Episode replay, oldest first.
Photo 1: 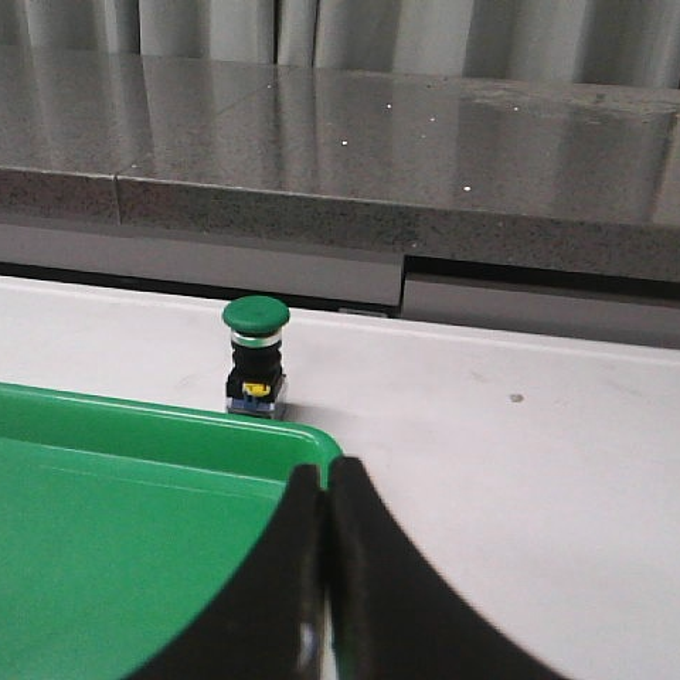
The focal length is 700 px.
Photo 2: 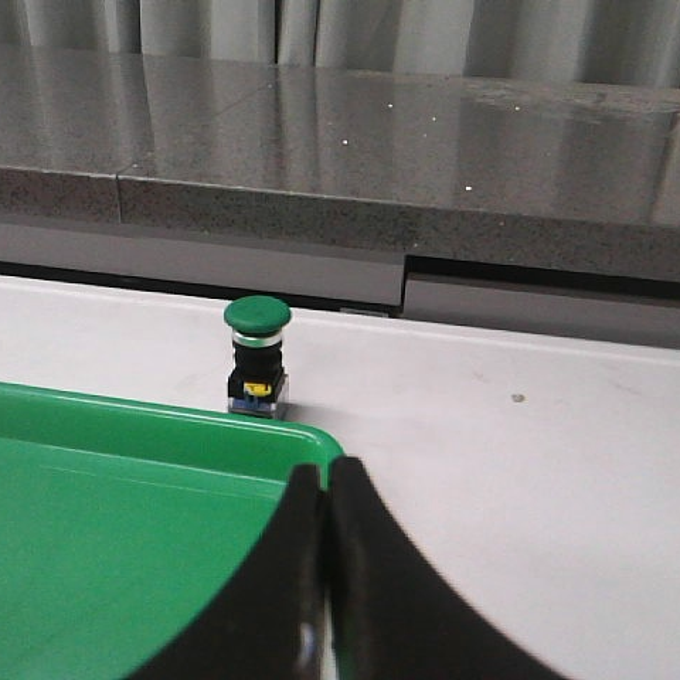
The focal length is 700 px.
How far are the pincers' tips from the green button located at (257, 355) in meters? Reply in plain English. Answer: Distance from the fingertips to the green button located at (257, 355): 0.280 metres.
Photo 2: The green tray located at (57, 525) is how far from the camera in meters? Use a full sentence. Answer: The camera is separated from the green tray located at (57, 525) by 0.346 metres.
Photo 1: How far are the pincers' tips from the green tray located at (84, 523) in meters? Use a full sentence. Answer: Measured at the fingertips, my distance to the green tray located at (84, 523) is 0.271 metres.
